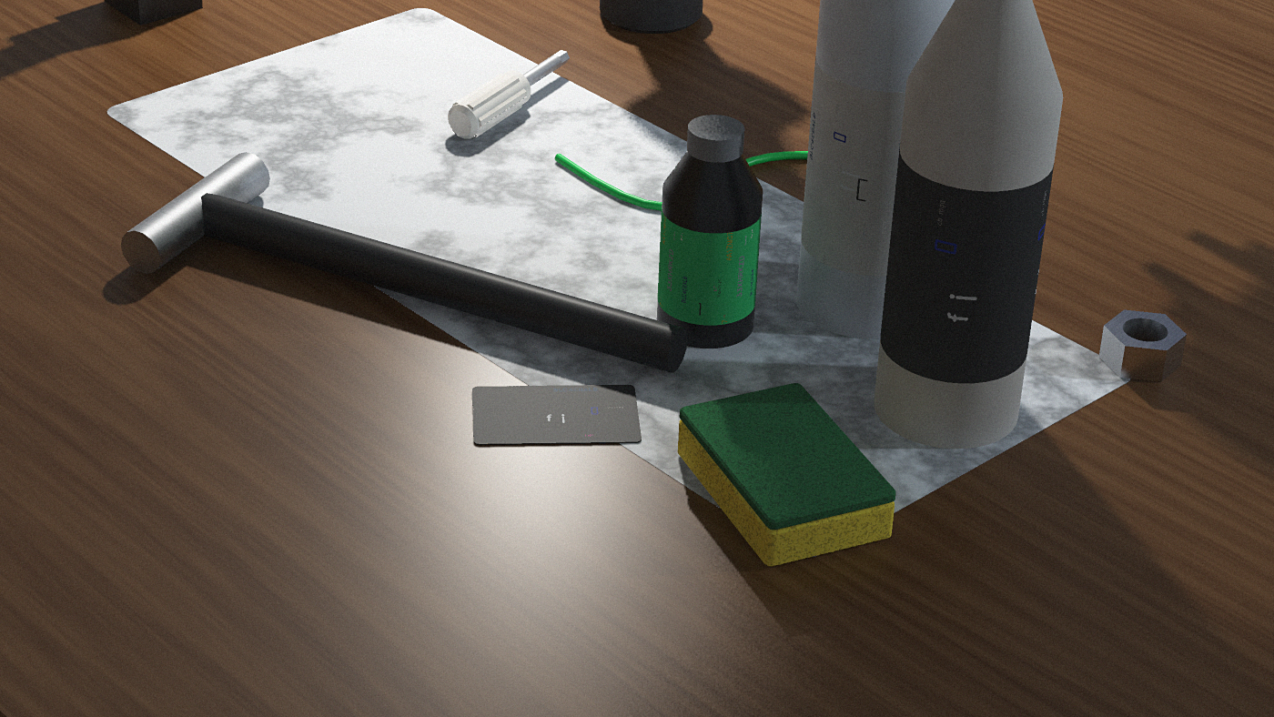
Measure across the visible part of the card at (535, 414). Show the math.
Physical size ~ 8.5 cm
Endpoints: (473, 415), (637, 413)
Size in the image = sqrt((637 - 473)**2 + (415 - 413)**2) = 164 px
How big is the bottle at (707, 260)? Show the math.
Physical size ~ 12.8 cm
Endpoints: (703, 348), (716, 114)
Size in the image = sqrt((716 - 703)**2 + (348 - 114)**2) = 234 px
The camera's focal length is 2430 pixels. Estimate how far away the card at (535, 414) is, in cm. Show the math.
Depth = focal length * physical size / size in the image = 2430 * 8.5 / 164 = 125.9 cm
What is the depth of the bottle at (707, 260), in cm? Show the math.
Depth = focal length * physical size / size in the image = 2430 * 12.8 / 234 = 132.9 cm
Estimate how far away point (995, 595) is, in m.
1.148
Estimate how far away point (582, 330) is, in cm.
130.6
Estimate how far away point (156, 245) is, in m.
1.360
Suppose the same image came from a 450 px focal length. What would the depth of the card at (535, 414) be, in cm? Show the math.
Depth = focal length * physical size / size in the image = 450 * 8.5 / 164 = 23.3 cm
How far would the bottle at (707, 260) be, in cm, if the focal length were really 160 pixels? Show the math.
Depth = focal length * physical size / size in the image = 160 * 12.8 / 234 = 8.8 cm
